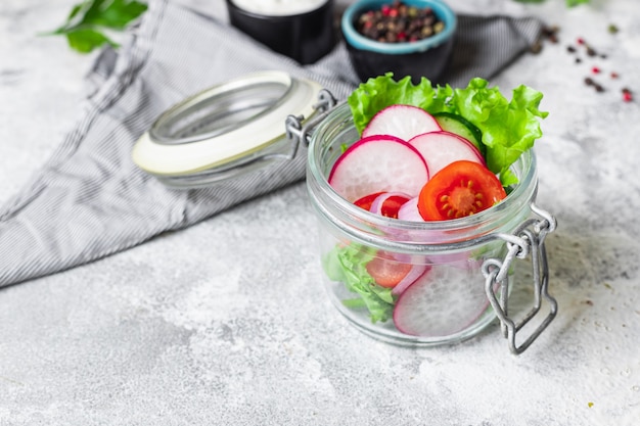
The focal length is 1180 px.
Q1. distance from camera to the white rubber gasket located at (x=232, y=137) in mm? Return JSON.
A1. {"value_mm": 502}

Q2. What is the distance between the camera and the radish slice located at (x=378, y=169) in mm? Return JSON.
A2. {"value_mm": 451}

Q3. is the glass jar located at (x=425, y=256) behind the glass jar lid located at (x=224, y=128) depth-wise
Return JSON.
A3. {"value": false}

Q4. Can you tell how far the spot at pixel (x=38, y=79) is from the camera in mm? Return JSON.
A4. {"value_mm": 632}

